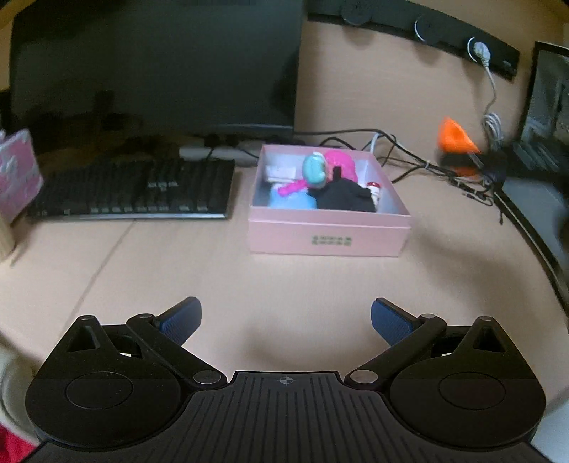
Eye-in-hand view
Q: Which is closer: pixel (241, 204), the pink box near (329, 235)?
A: The pink box near (329, 235), I think.
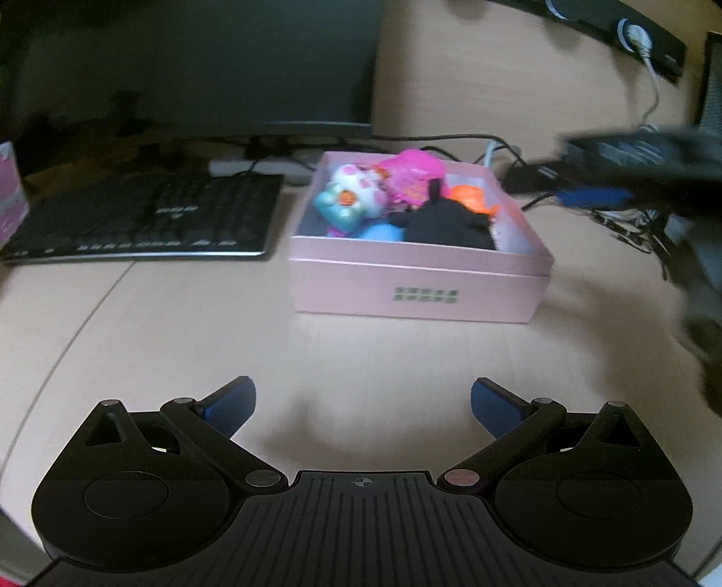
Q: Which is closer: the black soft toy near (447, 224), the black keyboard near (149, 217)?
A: The black soft toy, I think.
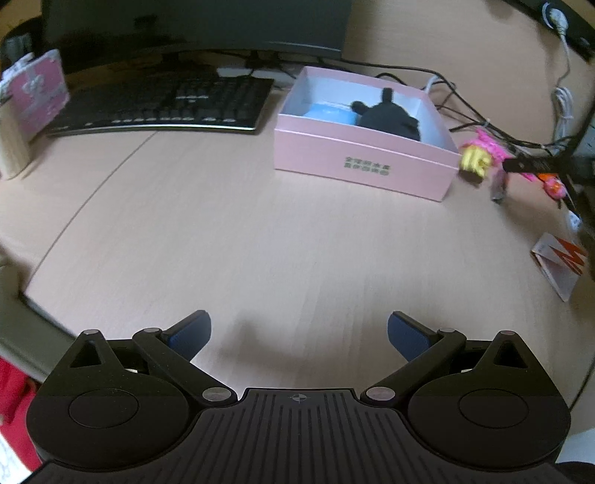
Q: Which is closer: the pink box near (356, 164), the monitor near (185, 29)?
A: The pink box, I think.
